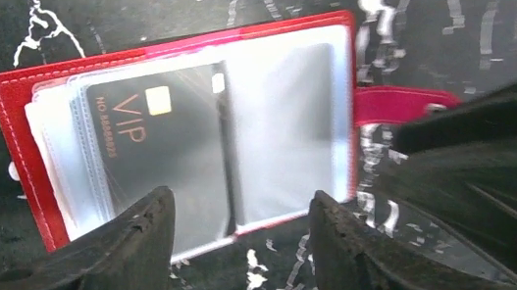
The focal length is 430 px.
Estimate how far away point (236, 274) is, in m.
0.236
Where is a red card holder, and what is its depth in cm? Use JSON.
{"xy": [390, 105], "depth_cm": 23.2}
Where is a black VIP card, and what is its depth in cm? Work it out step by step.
Position in the image: (154, 112)
Opposite edges: (106, 173), (224, 152)
Apparent size = √((224 - 106)² + (173 - 152)²) = 120 px
True size ≈ 5.2 cm
Depth = focal length · true size / apparent size = 430 · 5.2 / 120 = 18.6 cm
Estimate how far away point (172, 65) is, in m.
0.175
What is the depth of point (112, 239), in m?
0.095
